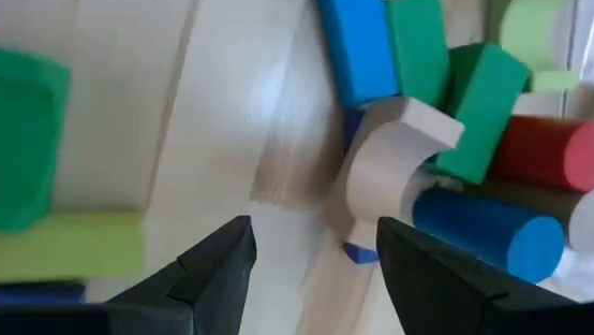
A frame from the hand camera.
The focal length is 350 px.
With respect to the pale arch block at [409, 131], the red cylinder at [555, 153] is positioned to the right in the frame.
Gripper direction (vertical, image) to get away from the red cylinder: down.
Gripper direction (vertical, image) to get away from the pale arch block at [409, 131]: down.
